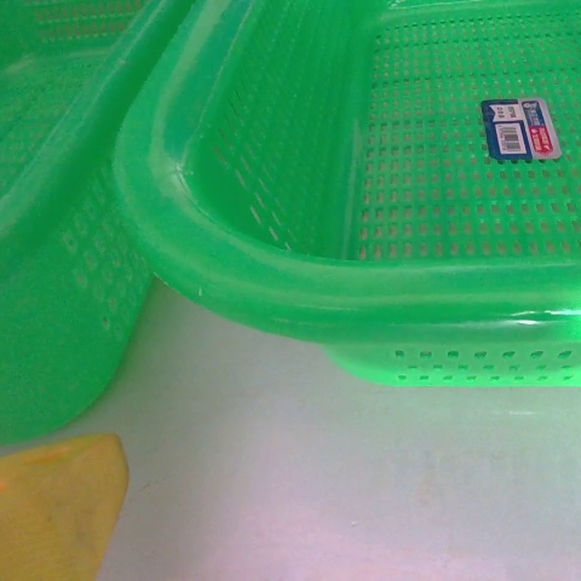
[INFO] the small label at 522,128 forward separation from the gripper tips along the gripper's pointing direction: 19.2 cm.
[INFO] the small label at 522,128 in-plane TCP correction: 8.5 cm right / 3.6 cm up.
